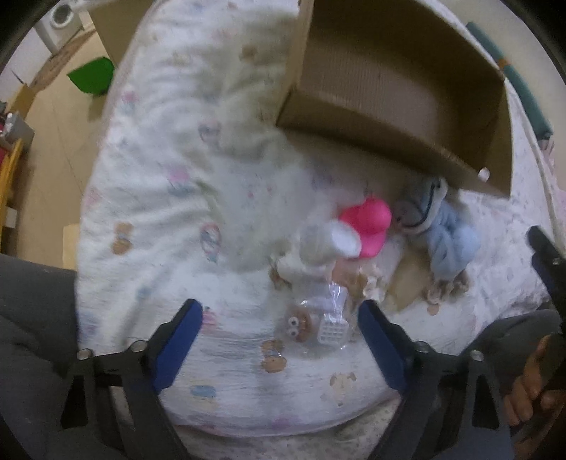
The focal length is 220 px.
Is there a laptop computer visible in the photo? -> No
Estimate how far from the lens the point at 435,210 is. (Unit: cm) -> It's 15.8cm away.
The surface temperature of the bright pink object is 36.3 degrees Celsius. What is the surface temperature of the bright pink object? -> The surface temperature of the bright pink object is 36.3 degrees Celsius.
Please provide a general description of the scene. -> A pale printed cloth is spread out beneath a small cluster of objects, including a bright pink item, a fluffy light blue item and several whitish pieces. An open brown box stands near the top of the view, and dark gripper parts extend in from the bottom edge.
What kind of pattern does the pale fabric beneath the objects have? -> Small scattered printed motifs
